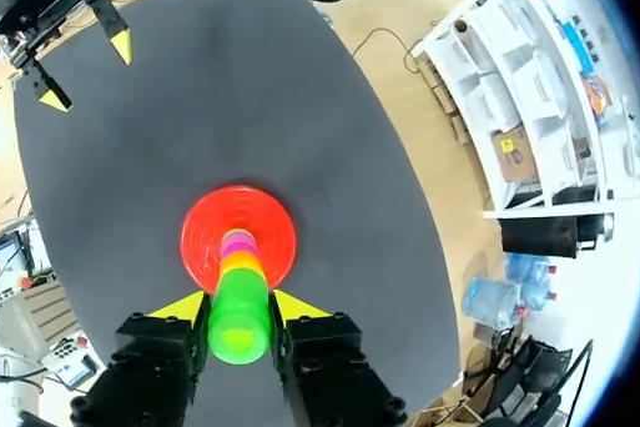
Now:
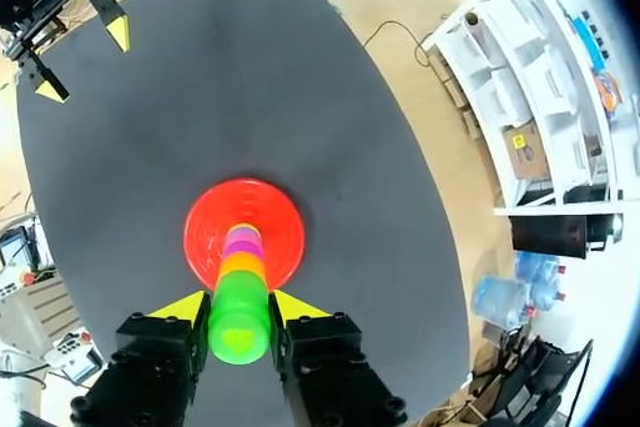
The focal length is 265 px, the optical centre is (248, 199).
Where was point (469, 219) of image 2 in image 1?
[459, 222]
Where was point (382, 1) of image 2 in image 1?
[372, 9]
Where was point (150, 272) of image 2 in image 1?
[147, 276]
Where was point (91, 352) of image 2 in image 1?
[86, 357]
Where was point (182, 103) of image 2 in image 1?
[178, 112]
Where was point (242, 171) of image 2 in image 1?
[236, 178]
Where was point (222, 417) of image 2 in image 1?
[219, 418]
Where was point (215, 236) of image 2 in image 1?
[210, 241]
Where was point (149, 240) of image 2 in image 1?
[146, 245]
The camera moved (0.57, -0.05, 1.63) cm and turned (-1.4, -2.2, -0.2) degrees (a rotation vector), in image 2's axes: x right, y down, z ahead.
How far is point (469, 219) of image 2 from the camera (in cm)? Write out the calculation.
Same point in image 1: (459, 222)
Lens distortion: too large to triangulate
Depth: about 109.5 cm
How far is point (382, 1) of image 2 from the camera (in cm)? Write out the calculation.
Same point in image 1: (372, 9)
Lens distortion: too large to triangulate
Depth: about 117.1 cm
